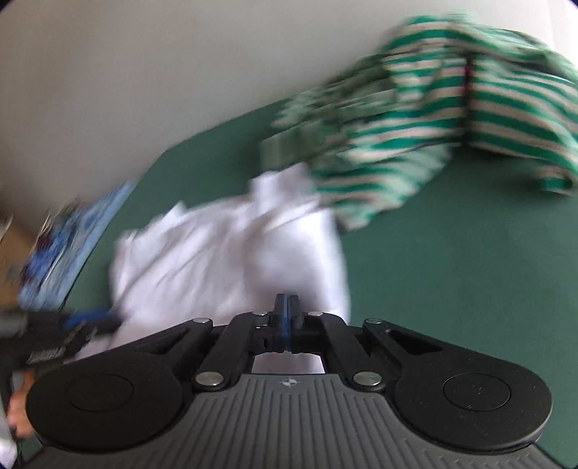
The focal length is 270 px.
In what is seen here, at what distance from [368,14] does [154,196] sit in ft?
1.65

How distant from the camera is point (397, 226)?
0.601 feet

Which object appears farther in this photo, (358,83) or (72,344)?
(358,83)

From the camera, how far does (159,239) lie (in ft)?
0.92

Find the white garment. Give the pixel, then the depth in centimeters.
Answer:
[224, 260], 20.1 centimeters

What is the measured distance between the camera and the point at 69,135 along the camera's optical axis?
63.7 centimetres

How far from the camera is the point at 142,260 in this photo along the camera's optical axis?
265mm

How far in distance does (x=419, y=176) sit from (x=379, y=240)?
0.07 meters

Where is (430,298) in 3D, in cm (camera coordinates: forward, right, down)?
(13.8, 8.3, 3.9)

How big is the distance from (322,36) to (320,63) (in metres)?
0.06

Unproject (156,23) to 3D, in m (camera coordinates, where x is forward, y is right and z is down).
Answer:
(0.395, -0.285, -0.457)

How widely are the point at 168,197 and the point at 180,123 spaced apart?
31.2 centimetres

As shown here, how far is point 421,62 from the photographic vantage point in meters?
0.19

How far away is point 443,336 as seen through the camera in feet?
0.39

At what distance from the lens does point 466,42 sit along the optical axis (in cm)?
16.8

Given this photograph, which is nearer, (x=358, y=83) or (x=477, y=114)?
(x=477, y=114)

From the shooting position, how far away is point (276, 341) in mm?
91

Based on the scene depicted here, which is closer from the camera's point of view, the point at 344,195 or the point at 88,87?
the point at 344,195
